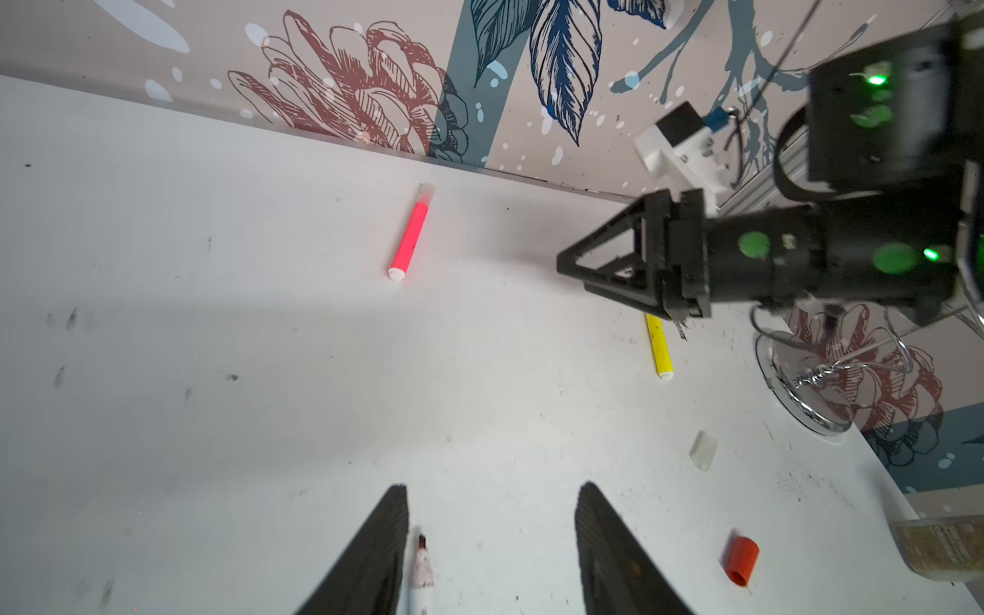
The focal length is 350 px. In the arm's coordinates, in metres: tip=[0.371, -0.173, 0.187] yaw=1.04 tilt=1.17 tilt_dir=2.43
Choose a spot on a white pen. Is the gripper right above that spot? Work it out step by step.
White pen: pixel (421, 575)
Where the gripper would land: (382, 549)
Gap right in the image ≈ 0.024 m
Gap up in the image ≈ -0.013 m
Image right, in the arm's axes = (cos(yaw), sin(yaw)) = (cos(1.04), sin(1.04)) = (0.506, 0.862)
Image up, in the arm's axes = (-sin(yaw), cos(yaw)) = (-0.862, 0.506)
Move = gap right × image right + gap up × image up = 0.024 × (0.506, 0.862) + (-0.013) × (-0.862, 0.506) = (0.023, 0.014) m
Target = tip + move = (0.371, -0.173) + (0.023, 0.014) = (0.394, -0.159) m
Distance to move = √(0.023² + 0.014²) = 0.027 m
Lined up (within 0.02 m)? 0.027 ≥ 0.02, so no
